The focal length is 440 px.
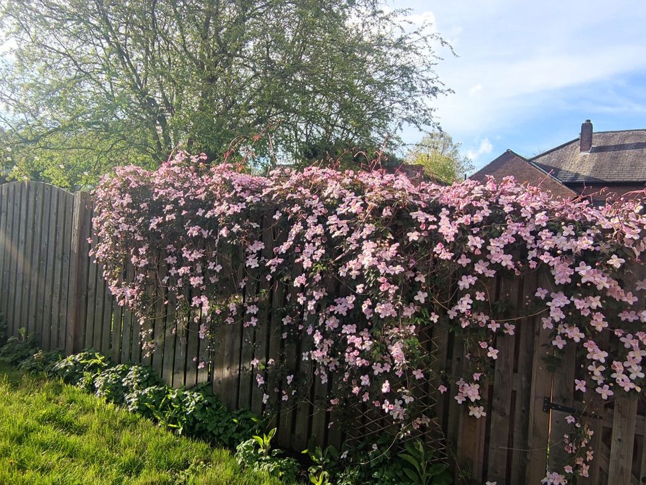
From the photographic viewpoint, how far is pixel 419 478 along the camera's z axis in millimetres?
2557

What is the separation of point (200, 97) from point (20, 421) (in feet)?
22.8

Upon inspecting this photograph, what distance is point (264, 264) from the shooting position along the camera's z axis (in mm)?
3203

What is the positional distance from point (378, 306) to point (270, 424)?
1524mm

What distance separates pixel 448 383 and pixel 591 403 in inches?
29.2

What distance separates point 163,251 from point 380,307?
229cm

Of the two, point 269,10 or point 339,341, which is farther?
point 269,10

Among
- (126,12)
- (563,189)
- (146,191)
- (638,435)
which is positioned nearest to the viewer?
(638,435)

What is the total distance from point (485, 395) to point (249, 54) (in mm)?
8809

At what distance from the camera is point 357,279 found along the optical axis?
8.88 feet

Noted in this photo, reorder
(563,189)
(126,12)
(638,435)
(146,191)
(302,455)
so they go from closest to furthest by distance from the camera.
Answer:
(638,435) → (302,455) → (146,191) → (126,12) → (563,189)

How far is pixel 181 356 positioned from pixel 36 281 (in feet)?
8.73

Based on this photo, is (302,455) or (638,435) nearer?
(638,435)

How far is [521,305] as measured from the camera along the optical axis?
2486 mm

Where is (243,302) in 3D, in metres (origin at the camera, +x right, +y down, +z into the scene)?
(-0.61, 0.45, 3.35)

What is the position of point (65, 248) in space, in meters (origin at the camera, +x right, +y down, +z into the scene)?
(-2.86, 0.06, 4.91)

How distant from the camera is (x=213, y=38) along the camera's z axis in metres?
9.16

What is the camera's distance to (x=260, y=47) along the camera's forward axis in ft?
30.3

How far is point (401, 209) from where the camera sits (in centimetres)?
262

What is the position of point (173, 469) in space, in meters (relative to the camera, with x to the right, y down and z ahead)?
(-0.95, 1.44, 2.80)

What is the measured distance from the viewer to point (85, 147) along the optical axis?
9.94 meters

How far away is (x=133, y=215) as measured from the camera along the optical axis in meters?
3.89

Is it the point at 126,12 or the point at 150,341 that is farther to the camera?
the point at 126,12
